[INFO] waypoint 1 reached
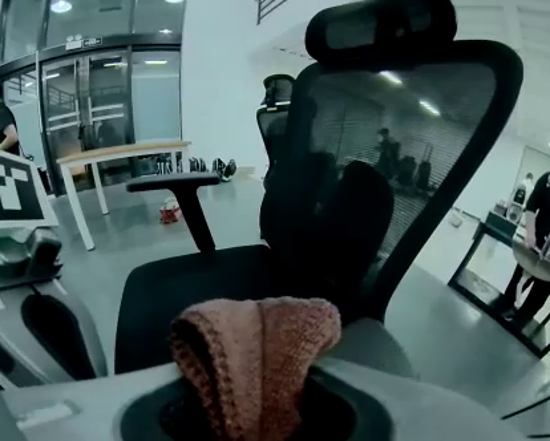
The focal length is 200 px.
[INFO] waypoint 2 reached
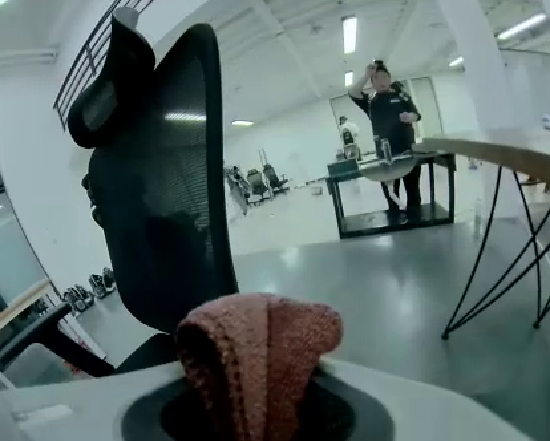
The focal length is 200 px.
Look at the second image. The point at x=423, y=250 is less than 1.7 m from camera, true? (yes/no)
yes
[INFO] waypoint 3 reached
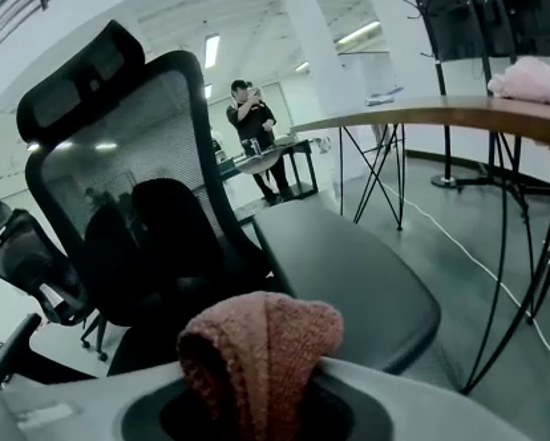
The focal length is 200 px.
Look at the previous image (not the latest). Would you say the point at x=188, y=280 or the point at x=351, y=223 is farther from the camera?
point at x=351, y=223
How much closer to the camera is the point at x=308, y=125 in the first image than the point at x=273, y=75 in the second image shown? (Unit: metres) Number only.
3.12
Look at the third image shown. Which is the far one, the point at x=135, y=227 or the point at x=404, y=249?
point at x=404, y=249
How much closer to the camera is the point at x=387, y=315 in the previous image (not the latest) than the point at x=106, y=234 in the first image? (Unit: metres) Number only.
0.71
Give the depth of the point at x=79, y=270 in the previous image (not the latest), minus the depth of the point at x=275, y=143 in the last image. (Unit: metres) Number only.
0.36
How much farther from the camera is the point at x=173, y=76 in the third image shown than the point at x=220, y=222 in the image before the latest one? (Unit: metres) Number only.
0.11
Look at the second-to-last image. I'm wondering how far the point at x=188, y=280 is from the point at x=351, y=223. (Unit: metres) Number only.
1.70
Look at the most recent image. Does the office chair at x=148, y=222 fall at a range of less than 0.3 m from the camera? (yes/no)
no
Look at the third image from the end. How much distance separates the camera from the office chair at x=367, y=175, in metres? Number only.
0.33
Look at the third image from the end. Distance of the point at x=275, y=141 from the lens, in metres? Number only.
1.43
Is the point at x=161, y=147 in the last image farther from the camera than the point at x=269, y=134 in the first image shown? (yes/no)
no
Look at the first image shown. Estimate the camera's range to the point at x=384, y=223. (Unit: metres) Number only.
0.29
